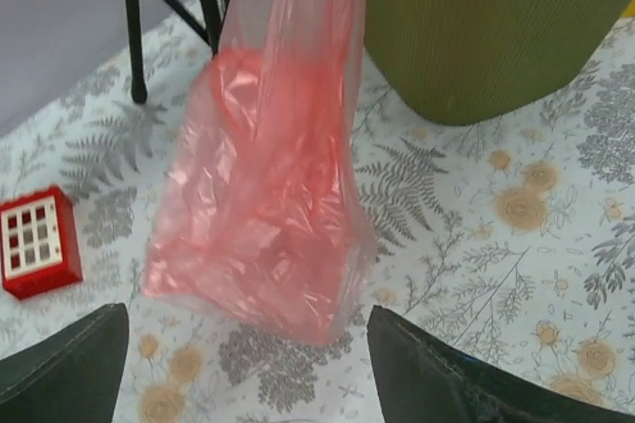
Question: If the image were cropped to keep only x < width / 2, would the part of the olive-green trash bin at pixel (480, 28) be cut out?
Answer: yes

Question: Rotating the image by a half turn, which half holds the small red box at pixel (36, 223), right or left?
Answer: right

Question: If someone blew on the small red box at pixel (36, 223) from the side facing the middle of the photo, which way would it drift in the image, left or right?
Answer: left

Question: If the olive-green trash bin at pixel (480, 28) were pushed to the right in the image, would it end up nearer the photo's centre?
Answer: no

